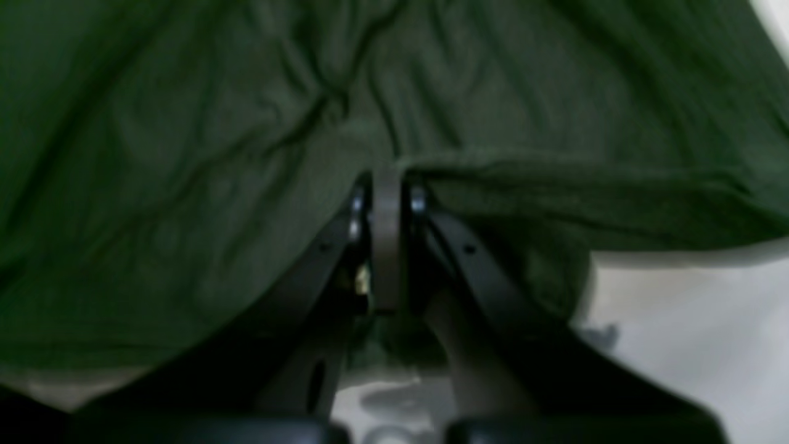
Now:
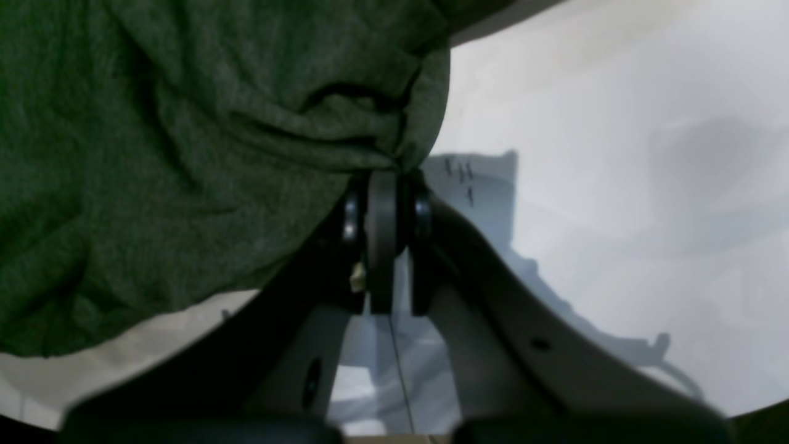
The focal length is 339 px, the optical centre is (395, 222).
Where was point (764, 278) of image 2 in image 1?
[766, 400]
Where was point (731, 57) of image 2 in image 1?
[737, 273]
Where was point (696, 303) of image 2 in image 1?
[722, 410]
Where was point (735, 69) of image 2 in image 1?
[740, 280]
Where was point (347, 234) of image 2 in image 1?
on the gripper
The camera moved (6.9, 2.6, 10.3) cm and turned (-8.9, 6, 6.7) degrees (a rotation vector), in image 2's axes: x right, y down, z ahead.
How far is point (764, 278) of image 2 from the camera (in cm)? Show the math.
In image 1: (766, 400)
Lens distortion: too large to triangulate
Depth ~ 11.8 cm
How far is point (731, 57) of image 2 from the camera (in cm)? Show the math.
In image 1: (737, 273)
Lens distortion: small
Without the rotation = (737, 273) rotated by (8.9, -6, -6.7) degrees = (672, 183)
Disparity in y = 183 - 57 = 126 px
Pixels from centre = 183 - 222 = -39 px
Depth = (focal length * move down - pixels from centre * move ahead) / disparity = (339 * 2.6 - (-39) * 10.3) / 126 = (881.4 - (-401.7)) / 126 = 1283.1 / 126 = 10.2 cm
